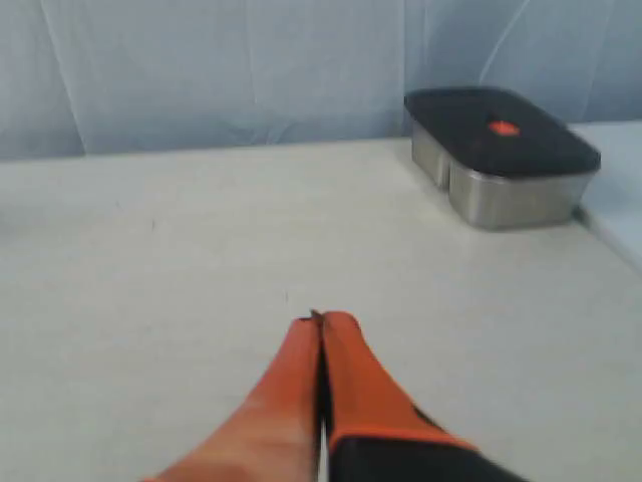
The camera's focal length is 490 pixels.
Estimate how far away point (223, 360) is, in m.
0.361
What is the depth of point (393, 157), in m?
0.666
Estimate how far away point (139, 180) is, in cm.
60.2
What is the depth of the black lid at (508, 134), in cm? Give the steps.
Real size ≈ 18.8 cm
Endpoints: (416, 120), (590, 147)
Size in pixels = √((590 − 416)² + (147 − 120)²) = 176 px
Depth = focal length × real size / size in pixels = 490 × 18.8 / 176 = 52.3 cm
